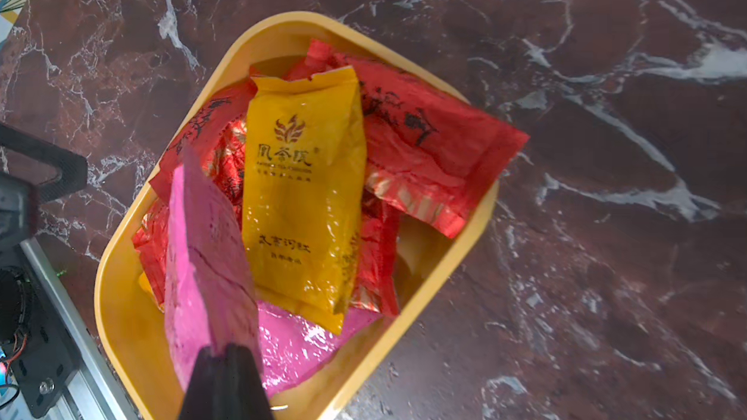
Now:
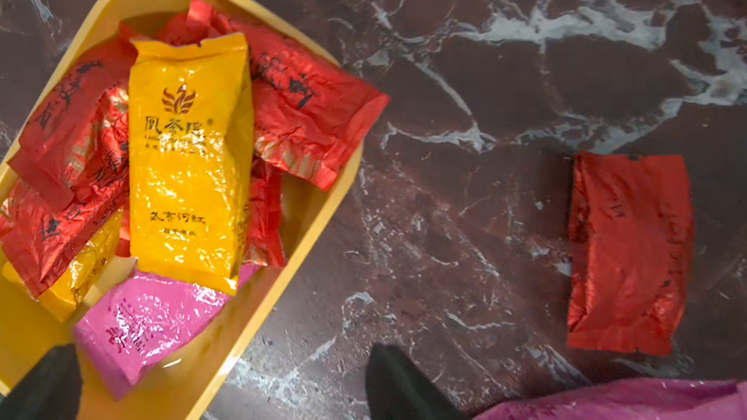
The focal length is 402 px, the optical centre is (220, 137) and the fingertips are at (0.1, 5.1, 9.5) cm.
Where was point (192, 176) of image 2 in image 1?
[299, 202]
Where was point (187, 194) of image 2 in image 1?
[294, 220]
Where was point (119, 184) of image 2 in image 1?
[236, 209]
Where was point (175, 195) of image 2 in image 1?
[282, 220]
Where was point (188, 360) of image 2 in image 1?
[296, 407]
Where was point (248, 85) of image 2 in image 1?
[359, 119]
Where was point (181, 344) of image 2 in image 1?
[289, 384]
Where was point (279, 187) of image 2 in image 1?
[396, 229]
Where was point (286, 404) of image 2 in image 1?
out of view
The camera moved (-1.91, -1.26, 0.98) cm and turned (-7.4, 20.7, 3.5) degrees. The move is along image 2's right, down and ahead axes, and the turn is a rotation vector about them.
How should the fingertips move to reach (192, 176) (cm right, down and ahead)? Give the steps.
In image 1: (299, 202)
Lens distortion: small
Corrected for the turn = (299, 202) rotated by (7.4, -20.7, -3.5) degrees = (154, 148)
Parallax in x = 154 - 192 = -38 px
Pixels from centre = 154 - 220 = -66 px
Depth = (focal length * move right - pixels from centre * move ahead) / parallax = (402 * (-1.91) - (-66) * 0.98) / (-38) = (-767.82 - (-64.68)) / (-38) = -703.14 / (-38) = 18.5 cm
Right of the camera = (x - centre x) * depth / focal length = (192 - 220) * 18.5 / 402 = -1.3 cm
Down from the camera = (y - centre y) * depth / focal length = (176 - 137) * 18.5 / 402 = 1.8 cm
From the fingertips = (right, down, depth) - fingertips = (-1.3, 1.8, 18.5) - (0.1, 5.1, 9.5) = (-1.4, -3.3, 9.0) cm
Would closing now pinch that exact spot? no
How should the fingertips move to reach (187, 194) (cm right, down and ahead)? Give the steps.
In image 1: (294, 220)
Lens distortion: small
Corrected for the turn = (294, 220) rotated by (7.4, -20.7, -3.5) degrees = (150, 166)
Parallax in x = 150 - 187 = -37 px
Pixels from centre = 150 - 220 = -70 px
Depth = (focal length * move right - pixels from centre * move ahead) / parallax = (402 * (-1.91) - (-70) * 0.98) / (-37) = (-767.82 - (-68.6)) / (-37) = -699.22 / (-37) = 18.9 cm
Right of the camera ≈ -1.6 cm
Down from the camera ≈ 2.5 cm
From the fingertips = (right, down, depth) - fingertips = (-1.6, 2.5, 18.9) - (0.1, 5.1, 9.5) = (-1.7, -2.6, 9.4) cm
Would closing now pinch that exact spot? no
